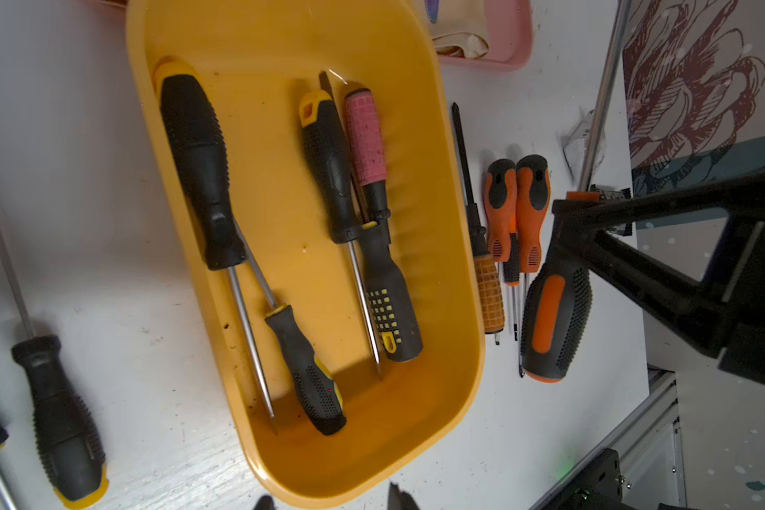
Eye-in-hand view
Q: Which way, right or left, should the robot turn its wrist to bring the pink tray at pixel x=511, y=35 to the middle of the picture?
A: right
Q: Poking the black-handled screwdriver at pixel x=186, y=107 so it moves toward the image's vertical centre line: right or left side?
A: left
